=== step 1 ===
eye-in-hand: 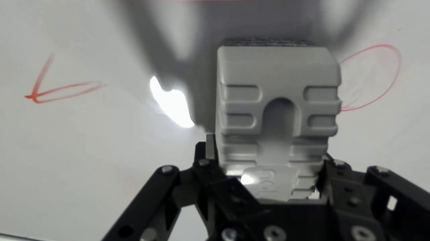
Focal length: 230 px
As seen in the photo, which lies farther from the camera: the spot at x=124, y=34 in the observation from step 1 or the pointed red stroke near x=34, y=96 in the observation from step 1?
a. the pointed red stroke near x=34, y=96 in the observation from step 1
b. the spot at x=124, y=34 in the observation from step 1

a. the pointed red stroke near x=34, y=96 in the observation from step 1

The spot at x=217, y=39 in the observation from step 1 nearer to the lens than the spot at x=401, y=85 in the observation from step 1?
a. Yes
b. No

a. Yes

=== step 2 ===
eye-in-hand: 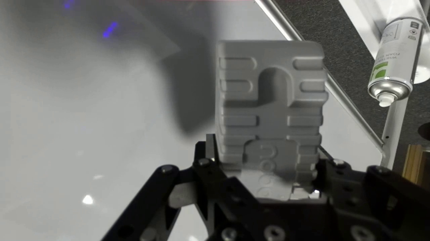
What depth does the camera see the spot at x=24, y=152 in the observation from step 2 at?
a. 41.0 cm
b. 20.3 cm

b. 20.3 cm

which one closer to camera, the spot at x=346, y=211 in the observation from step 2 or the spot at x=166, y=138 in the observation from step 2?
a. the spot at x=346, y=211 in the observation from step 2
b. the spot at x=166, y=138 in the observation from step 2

a. the spot at x=346, y=211 in the observation from step 2

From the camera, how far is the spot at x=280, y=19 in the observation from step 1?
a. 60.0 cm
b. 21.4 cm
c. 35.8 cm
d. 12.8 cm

d. 12.8 cm

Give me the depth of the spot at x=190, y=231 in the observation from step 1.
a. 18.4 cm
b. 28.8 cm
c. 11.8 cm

b. 28.8 cm

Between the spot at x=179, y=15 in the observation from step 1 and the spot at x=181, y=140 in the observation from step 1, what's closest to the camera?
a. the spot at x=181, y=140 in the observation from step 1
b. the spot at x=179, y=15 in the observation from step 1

b. the spot at x=179, y=15 in the observation from step 1

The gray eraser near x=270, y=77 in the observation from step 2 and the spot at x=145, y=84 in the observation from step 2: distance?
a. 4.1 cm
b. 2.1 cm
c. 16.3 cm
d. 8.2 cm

c. 16.3 cm

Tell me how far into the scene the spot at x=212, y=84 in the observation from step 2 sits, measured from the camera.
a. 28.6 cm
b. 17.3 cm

a. 28.6 cm

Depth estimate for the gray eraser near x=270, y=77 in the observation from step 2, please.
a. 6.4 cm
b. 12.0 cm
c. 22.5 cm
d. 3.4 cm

b. 12.0 cm

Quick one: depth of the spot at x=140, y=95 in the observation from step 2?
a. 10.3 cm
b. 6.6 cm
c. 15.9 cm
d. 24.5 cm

d. 24.5 cm

